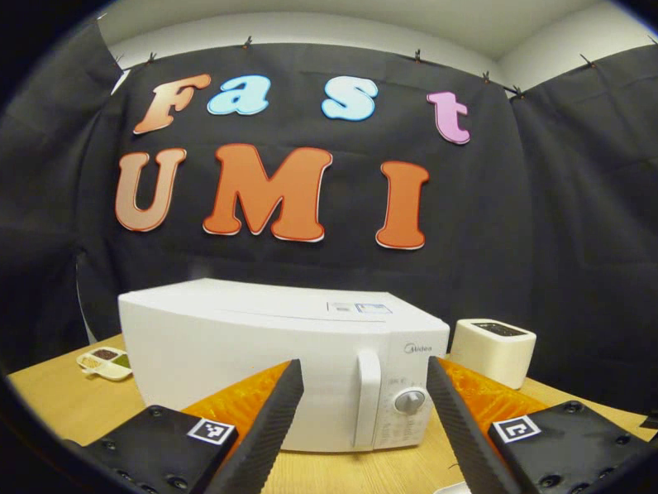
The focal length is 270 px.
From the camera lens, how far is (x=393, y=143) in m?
0.784

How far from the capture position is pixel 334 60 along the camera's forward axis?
819mm

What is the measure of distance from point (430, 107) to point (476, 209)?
472 millimetres

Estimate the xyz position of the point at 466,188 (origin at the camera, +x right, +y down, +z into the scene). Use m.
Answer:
(0.447, -0.221, 0.762)

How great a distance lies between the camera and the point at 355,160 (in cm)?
77.5

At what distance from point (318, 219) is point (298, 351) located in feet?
1.802

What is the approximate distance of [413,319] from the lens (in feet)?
1.015

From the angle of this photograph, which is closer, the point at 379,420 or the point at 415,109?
the point at 379,420

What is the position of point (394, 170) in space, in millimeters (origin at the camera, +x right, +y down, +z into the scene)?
(199, -271, 766)

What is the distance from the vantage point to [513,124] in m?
0.779

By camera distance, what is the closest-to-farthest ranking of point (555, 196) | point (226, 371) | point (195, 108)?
point (226, 371), point (555, 196), point (195, 108)

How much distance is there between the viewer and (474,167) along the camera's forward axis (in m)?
0.770

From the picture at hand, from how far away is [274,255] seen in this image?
0.758 m

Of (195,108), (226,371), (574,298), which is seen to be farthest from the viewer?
(195,108)

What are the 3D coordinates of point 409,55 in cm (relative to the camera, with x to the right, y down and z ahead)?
(34.9, -104.1, 90.5)

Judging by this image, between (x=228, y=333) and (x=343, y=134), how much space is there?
0.756 metres

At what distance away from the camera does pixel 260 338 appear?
0.253 m

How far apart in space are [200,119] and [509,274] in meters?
1.206

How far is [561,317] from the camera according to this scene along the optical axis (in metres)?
0.563

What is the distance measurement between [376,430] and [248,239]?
2.111 feet

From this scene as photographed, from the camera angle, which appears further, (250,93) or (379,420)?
(250,93)

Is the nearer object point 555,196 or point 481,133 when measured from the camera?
point 555,196

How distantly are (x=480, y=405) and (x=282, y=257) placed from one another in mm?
706
